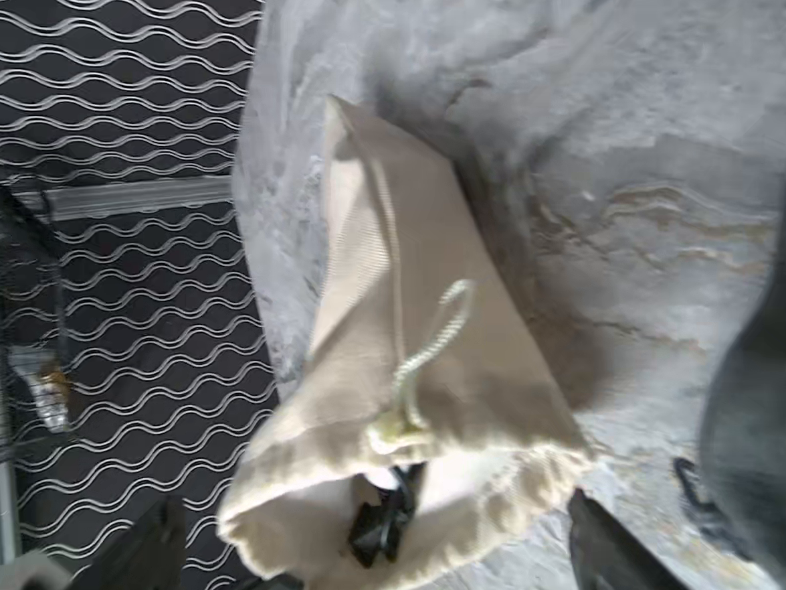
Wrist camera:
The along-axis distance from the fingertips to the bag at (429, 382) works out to 7cm.
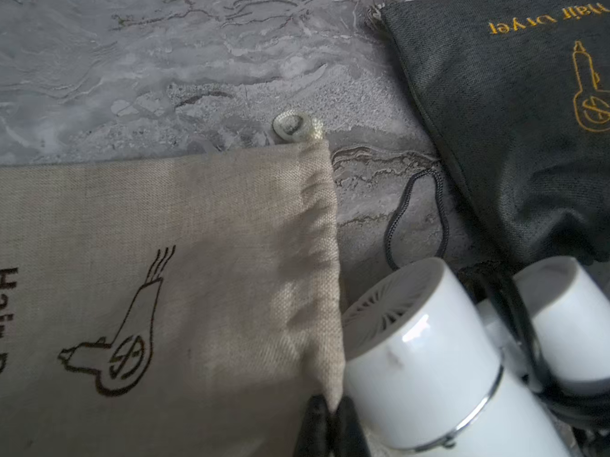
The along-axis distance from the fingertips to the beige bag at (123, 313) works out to 7cm.
